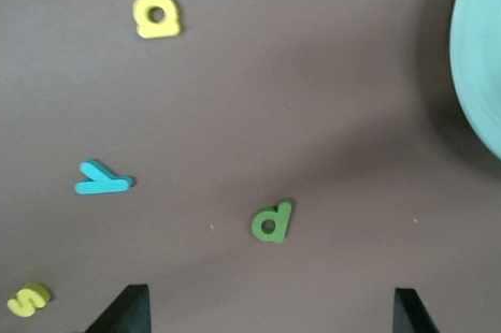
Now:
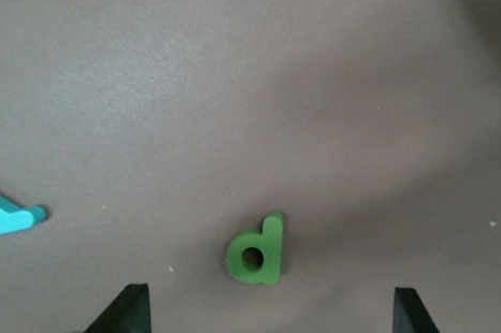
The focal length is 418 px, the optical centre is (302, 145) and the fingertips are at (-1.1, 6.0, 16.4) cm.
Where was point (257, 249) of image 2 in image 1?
[272, 220]
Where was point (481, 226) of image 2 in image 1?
[407, 221]
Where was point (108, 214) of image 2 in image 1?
[176, 187]
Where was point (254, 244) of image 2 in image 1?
[271, 217]
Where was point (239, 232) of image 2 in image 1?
[263, 208]
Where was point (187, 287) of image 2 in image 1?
[222, 240]
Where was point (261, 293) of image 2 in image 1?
[271, 248]
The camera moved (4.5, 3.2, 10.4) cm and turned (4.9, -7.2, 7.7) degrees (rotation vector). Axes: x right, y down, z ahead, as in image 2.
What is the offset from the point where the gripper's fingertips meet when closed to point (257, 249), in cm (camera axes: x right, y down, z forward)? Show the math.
Same point in image 1: (272, 220)
Lens distortion: small
Corrected for the turn = (272, 220) rotated by (-4.9, 7.2, -7.7) degrees = (337, 257)
Parallax in x = 337 − 257 = 80 px
Pixels from centre = 337 − 302 = 35 px
Depth = (focal length × move right − pixels from centre × move ahead) / parallax = (418 × 4.5 − 35 × 10.4) / 80 = (1881 − 364) / 80 = 1517 / 80 = 19.0 cm
Right of the camera = (x − centre x) × depth / focal length = (257 − 302) × 19.0 / 418 = -2.0 cm
Down from the camera = (y − centre y) × depth / focal length = (249 − 145) × 19.0 / 418 = 4.7 cm
From the fingertips = (right, down, depth) − fingertips = (-2.0, 4.7, 19.0) − (-1.1, 6.0, 16.4) = (-0.9, -1.3, 2.6) cm
Between the fingers? no
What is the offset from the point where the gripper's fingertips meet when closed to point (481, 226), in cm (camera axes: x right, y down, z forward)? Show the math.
Same point in image 1: (407, 221)
Lens distortion: small
Corrected for the turn = (407, 221) rotated by (-4.9, 7.2, -7.7) degrees = (480, 243)
Parallax in y = 243 − 226 = 17 px
Pixels from centre = 243 − 145 = 98 px
Depth = (focal length × move down − pixels from centre × move ahead) / parallax = (418 × 3.2 − 98 × 10.4) / 17 = (1337.6 − 1019.2) / 17 = 318.4 / 17 = 18.7 cm
Right of the camera = (x − centre x) × depth / focal length = (481 − 302) × 18.7 / 418 = 8.0 cm
Down from the camera = (y − centre y) × depth / focal length = (226 − 145) × 18.7 / 418 = 3.6 cm
From the fingertips = (right, down, depth) − fingertips = (8.0, 3.6, 18.7) − (-1.1, 6.0, 16.4) = (9.1, -2.4, 2.3) cm
Between the fingers? no
